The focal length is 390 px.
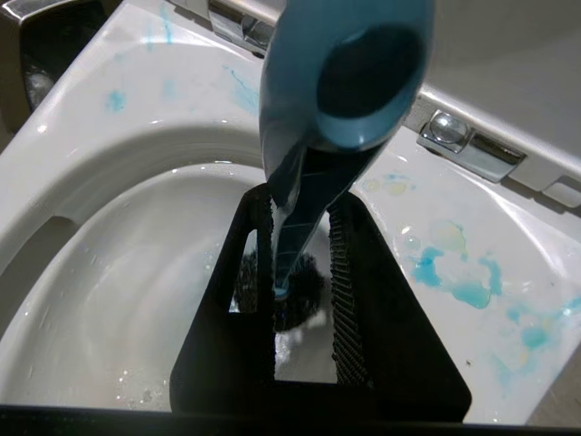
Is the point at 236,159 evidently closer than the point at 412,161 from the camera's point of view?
No

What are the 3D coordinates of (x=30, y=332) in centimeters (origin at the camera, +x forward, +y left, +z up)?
(31.9, 22.4, -9.8)

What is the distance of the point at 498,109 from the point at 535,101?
0.017m

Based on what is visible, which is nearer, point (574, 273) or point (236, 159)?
point (574, 273)

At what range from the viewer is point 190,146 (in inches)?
12.01

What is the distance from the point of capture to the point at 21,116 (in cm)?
42.7

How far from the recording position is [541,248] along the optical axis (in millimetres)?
245

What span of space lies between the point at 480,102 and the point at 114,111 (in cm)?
24.3

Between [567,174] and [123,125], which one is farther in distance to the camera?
[123,125]

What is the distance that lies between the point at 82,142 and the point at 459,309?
0.917ft

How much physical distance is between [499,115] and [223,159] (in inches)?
7.89

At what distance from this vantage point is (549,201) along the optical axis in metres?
0.246

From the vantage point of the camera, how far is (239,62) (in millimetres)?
288

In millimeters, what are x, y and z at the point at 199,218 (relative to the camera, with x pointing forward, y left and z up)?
(380, 90, 0)

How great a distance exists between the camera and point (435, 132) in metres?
0.255

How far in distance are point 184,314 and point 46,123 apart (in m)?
0.226

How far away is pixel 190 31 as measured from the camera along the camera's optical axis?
0.298 metres

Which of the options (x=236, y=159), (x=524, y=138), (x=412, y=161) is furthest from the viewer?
(x=236, y=159)

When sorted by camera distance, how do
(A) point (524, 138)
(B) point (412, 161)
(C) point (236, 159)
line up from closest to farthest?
1. (A) point (524, 138)
2. (B) point (412, 161)
3. (C) point (236, 159)

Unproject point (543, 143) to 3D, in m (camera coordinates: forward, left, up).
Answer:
(0.214, -0.133, 0.039)

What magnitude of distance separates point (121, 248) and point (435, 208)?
0.280 meters

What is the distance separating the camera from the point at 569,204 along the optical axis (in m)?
0.237

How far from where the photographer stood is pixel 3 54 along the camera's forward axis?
17.86 inches
